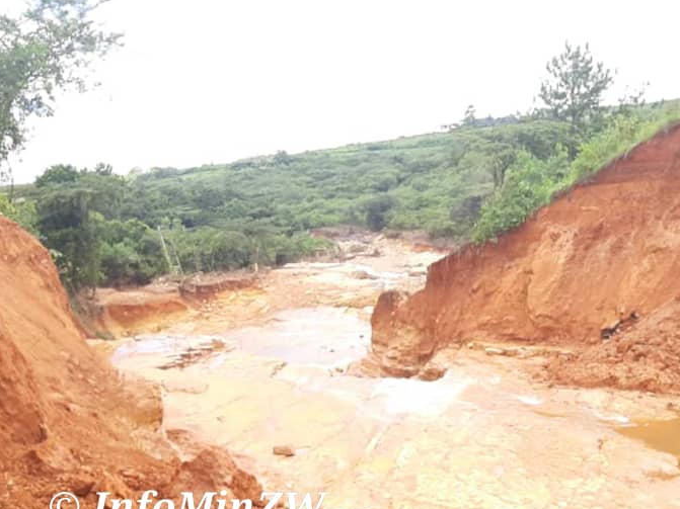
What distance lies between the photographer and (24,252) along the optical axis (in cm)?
854

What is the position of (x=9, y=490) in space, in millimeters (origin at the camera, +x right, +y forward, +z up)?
(-1979, 3712, -1426)

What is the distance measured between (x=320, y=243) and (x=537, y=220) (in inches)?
1068

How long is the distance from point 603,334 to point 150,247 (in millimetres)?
25428

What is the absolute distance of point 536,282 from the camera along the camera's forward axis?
12.2 metres

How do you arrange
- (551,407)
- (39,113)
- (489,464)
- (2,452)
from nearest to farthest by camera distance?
(2,452) < (489,464) < (551,407) < (39,113)

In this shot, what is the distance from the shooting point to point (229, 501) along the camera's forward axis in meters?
4.34

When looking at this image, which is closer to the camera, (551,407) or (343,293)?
(551,407)

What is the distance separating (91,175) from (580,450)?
70.3 feet

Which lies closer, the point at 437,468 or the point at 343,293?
the point at 437,468

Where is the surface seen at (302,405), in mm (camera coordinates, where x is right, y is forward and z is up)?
(-560, 9113, -2297)

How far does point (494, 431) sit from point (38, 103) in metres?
15.0

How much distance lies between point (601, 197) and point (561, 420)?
19.4 ft

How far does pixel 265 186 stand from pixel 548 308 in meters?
56.4

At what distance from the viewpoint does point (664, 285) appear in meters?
10.4

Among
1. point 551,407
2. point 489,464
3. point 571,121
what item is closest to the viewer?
point 489,464

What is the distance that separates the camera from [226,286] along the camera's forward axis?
29909mm

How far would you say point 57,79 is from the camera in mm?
17132

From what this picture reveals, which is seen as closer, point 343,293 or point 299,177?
point 343,293

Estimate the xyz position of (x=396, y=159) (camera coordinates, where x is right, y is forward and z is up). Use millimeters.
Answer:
(6639, 70380, 10827)

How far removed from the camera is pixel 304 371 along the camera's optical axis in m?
12.4

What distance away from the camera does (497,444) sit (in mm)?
6876

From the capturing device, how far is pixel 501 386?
9.73 meters
